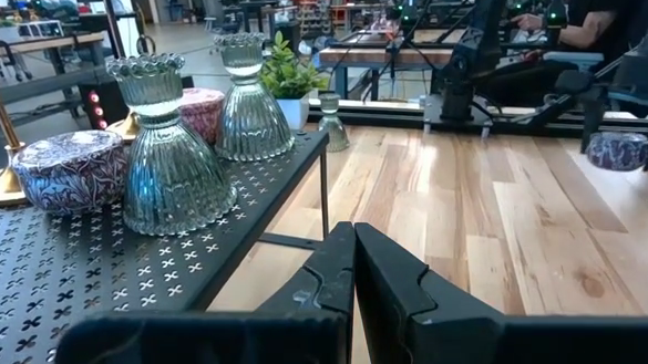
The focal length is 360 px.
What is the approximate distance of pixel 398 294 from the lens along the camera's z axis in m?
0.064

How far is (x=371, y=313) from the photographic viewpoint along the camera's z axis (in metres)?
0.082

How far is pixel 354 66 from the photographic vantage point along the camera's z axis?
180.2 cm

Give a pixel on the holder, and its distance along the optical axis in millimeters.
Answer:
(618,149), 456 millimeters

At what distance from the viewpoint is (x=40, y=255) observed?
0.198 metres

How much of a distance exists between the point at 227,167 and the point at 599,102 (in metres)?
0.485

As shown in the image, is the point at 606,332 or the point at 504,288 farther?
the point at 504,288

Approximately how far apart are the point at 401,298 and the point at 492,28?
2.257 ft

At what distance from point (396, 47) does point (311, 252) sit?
1.501m

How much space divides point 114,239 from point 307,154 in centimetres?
15.6

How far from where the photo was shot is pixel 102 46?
3.693m

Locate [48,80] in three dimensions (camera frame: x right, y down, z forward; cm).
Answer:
(-247.0, -91.3, 316.7)

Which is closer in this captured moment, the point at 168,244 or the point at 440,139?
the point at 168,244

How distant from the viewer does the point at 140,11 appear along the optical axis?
4563 mm

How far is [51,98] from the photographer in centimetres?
350.4

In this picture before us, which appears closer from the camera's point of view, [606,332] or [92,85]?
[606,332]

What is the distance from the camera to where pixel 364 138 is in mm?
706

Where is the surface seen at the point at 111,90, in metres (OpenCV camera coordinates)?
(-1.966, -0.845, 3.301)
